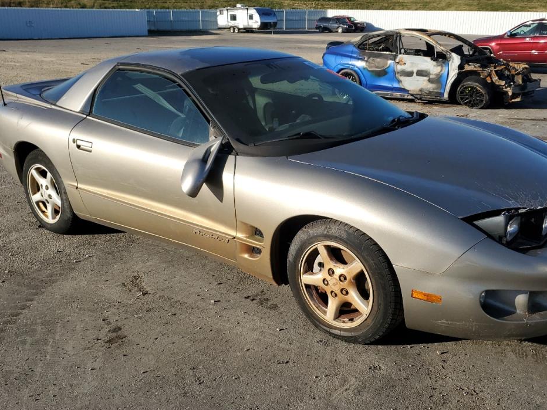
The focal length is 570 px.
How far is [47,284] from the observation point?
3933 mm

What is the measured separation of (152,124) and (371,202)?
171cm

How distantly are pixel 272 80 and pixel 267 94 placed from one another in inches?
8.0

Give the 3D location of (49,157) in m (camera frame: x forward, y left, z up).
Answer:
(4.38, 1.66, 0.35)

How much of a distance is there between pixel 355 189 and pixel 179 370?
1.27 m

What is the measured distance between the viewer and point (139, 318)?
11.3 feet

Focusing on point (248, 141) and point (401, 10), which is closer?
point (248, 141)

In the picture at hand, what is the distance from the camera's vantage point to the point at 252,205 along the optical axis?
10.5 ft

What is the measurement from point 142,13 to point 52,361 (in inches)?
1484

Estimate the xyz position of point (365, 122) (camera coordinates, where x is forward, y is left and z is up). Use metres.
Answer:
(3.79, -0.62, 0.55)

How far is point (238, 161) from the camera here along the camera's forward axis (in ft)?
10.8

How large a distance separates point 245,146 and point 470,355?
5.51ft

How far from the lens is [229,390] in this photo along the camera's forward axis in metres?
2.76

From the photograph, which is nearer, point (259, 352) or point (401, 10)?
point (259, 352)

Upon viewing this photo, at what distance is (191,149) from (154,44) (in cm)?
2663

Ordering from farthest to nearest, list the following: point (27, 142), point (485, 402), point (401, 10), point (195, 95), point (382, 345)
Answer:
point (401, 10) > point (27, 142) > point (195, 95) > point (382, 345) > point (485, 402)

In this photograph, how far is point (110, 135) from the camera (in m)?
3.94

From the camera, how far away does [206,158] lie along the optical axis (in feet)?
11.0

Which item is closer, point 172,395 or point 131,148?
point 172,395

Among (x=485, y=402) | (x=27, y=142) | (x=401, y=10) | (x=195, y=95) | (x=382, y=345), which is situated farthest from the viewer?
(x=401, y=10)

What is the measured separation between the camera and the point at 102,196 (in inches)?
160

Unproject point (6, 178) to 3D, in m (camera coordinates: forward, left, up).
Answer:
(6.29, 2.84, 0.28)

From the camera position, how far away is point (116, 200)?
13.0ft
